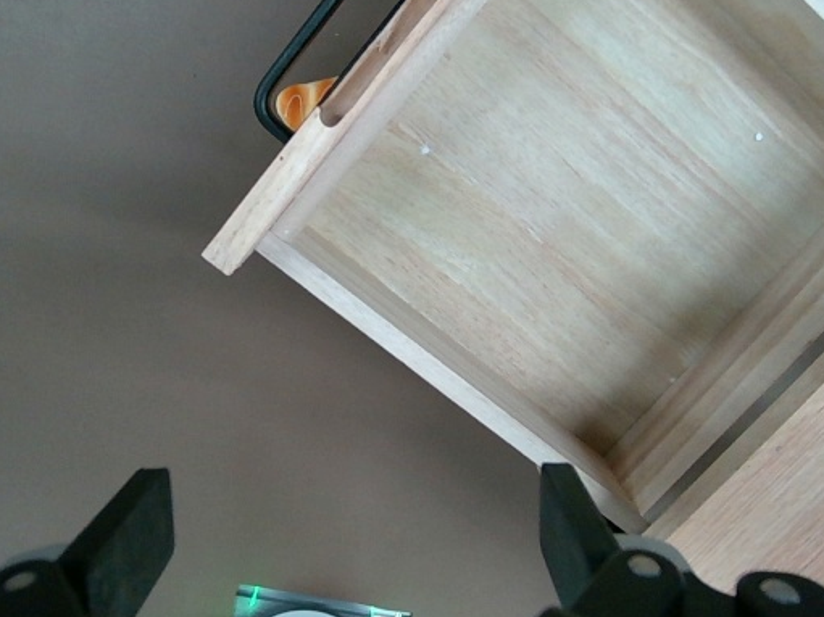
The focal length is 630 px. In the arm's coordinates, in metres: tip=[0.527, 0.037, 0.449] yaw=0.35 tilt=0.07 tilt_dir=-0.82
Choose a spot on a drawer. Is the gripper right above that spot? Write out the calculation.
Drawer: pixel (589, 189)
Where the gripper would land: (367, 243)
Gap right in the image ≈ 0.142 m
Gap up in the image ≈ 0.033 m
Image right, in the arm's axes = (cos(yaw), sin(yaw)) = (cos(0.35), sin(0.35)) = (0.939, 0.343)
Image up, in the arm's axes = (-sin(yaw), cos(yaw)) = (-0.343, 0.939)
Move = gap right × image right + gap up × image up = 0.142 × (0.939, 0.343) + 0.033 × (-0.343, 0.939) = (0.122, 0.080) m
Target = tip + move = (0.527, 0.037) + (0.122, 0.080) = (0.649, 0.117) m
Distance to move = √(0.122² + 0.080²) = 0.146 m
Lined up (within 0.02 m)? 0.146 ≥ 0.02, so no
